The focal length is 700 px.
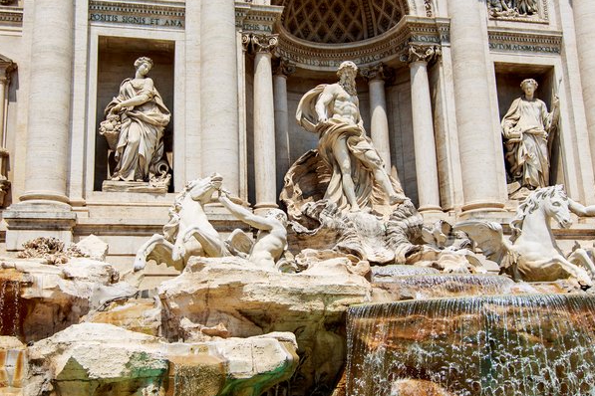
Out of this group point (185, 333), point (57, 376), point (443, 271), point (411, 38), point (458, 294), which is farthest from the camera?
point (411, 38)

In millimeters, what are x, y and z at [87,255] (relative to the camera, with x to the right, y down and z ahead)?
(-4342, 1182, 14413)

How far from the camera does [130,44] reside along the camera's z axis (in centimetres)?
1809

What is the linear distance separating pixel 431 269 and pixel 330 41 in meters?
9.16

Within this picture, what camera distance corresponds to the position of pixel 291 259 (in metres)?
15.2

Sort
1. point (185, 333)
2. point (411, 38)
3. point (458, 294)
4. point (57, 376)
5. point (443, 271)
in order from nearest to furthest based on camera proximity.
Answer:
1. point (57, 376)
2. point (185, 333)
3. point (458, 294)
4. point (443, 271)
5. point (411, 38)

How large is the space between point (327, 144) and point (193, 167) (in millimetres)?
3453

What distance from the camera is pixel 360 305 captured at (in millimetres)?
10107

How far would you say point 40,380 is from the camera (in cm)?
832

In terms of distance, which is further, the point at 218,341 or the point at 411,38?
the point at 411,38

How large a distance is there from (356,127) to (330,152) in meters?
0.94

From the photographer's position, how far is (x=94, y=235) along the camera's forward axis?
15591 mm

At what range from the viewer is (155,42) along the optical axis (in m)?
18.0

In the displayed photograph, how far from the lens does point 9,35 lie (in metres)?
17.5

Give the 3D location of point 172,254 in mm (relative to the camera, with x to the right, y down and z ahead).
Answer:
(-2319, 1047, 13016)

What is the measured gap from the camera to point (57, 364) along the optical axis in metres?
8.12

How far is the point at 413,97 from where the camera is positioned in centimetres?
1970

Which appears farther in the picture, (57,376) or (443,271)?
(443,271)

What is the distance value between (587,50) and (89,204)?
1450 centimetres

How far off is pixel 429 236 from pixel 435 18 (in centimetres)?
657

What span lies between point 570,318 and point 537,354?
0.77 meters

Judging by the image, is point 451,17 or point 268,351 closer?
point 268,351

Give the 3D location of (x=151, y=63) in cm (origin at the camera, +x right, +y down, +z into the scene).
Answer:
(-381, -353, 1830)
